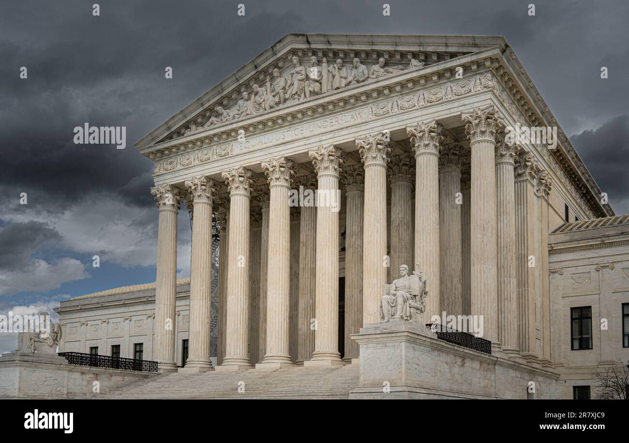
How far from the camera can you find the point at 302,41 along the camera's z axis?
4019 cm

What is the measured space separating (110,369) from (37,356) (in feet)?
14.3

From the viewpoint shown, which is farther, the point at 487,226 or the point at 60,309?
the point at 60,309

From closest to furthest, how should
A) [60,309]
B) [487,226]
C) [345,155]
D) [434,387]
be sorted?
[434,387]
[487,226]
[345,155]
[60,309]

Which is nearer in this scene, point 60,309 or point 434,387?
point 434,387

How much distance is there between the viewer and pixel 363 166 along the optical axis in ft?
138

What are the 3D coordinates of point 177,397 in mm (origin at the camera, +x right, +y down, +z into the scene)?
(-6395, 8199, 35344)

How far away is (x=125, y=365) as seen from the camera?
4119 cm

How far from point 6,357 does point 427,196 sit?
20.9 m

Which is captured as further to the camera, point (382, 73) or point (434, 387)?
point (382, 73)

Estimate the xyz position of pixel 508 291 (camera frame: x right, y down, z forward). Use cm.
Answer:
(881, 318, 3447)

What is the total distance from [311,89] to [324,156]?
12.5ft

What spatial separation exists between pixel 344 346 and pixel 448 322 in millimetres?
9973

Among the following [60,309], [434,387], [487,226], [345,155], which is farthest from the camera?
[60,309]

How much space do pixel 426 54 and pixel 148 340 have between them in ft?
108

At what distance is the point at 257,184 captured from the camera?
46219mm

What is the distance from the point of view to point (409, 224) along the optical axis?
132 feet

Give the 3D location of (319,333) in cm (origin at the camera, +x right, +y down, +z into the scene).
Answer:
(23, 549, 3712)

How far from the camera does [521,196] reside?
37.8 meters

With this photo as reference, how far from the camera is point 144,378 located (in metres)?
41.1

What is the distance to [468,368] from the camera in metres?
29.4

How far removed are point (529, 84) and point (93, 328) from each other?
40.9 metres

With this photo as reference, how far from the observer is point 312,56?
132ft
